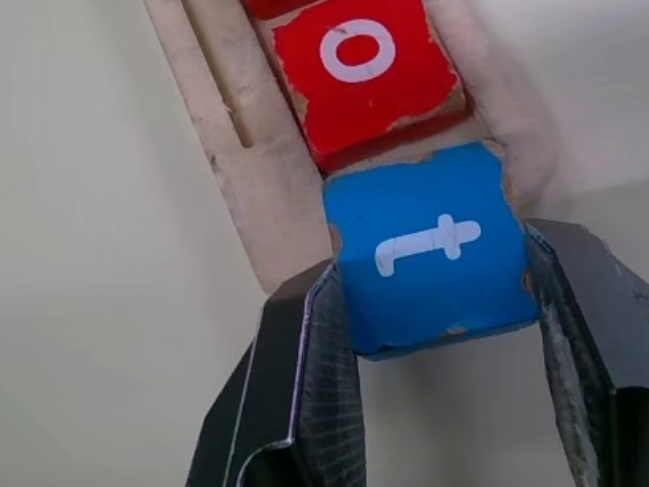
Depth of the spot at pixel (613, 65) from the viewer? Report lengths in inches. Format: JSON Answer: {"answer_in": 4.8}
Depth of the spot at pixel (494, 203) from the viewer? Report lengths in inches. Format: JSON Answer: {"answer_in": 3.8}
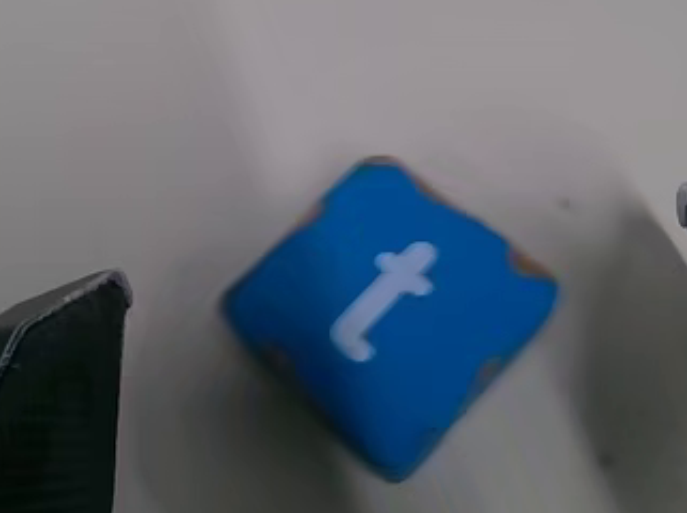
Depth of the spot at pixel (362, 195) from the viewer? Report lengths in inches. Format: JSON Answer: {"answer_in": 4.1}
Depth of the spot at pixel (403, 180) from the viewer? Report lengths in inches. Format: JSON Answer: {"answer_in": 4.2}
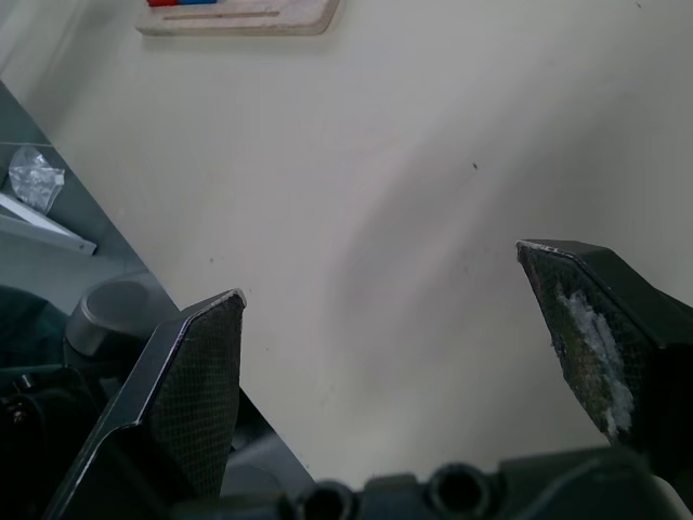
Depth of the spot at pixel (197, 423) from the viewer? Report lengths in inches. Format: JSON Answer: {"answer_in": 2.8}
Depth of the spot at pixel (57, 57) from the viewer? Report lengths in inches. Format: JSON Answer: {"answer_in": 12.6}
